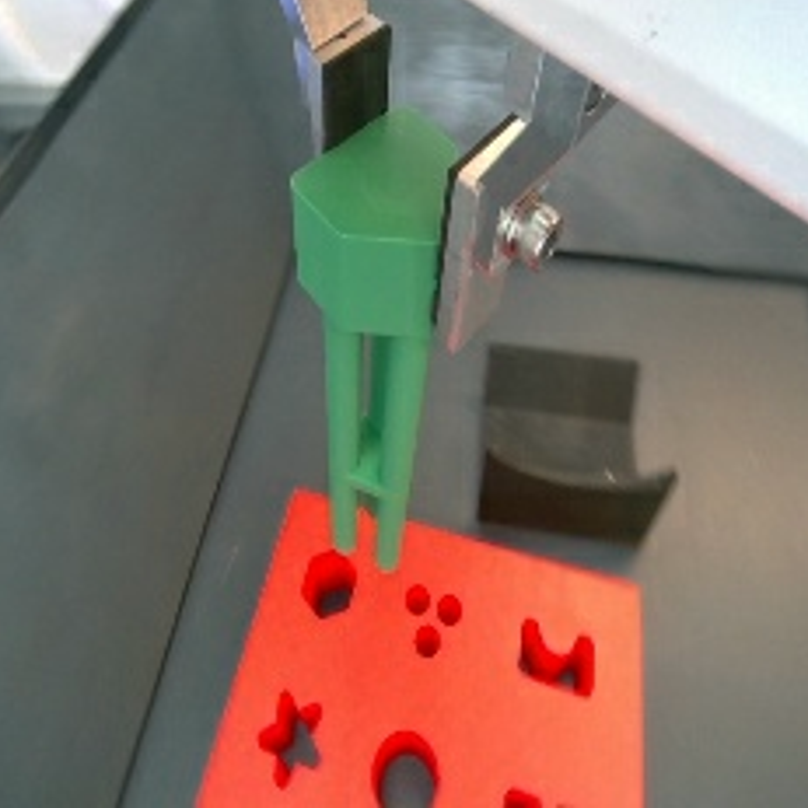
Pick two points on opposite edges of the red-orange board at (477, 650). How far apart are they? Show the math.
Physical span ~ 23.3 cm
Opposite edges: (246, 650), (638, 650)
Span in pixels = 638 - 246 = 392 px
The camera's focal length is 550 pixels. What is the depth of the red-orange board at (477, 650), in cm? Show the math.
Depth = focal length * physical span / span in pixels = 550 * 23.3 / 392 = 32.7 cm
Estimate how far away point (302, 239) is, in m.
0.14
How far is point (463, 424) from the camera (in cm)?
46.0
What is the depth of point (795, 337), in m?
0.47
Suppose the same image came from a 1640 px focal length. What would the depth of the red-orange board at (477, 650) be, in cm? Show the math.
Depth = focal length * physical span / span in pixels = 1640 * 23.3 / 392 = 97.5 cm
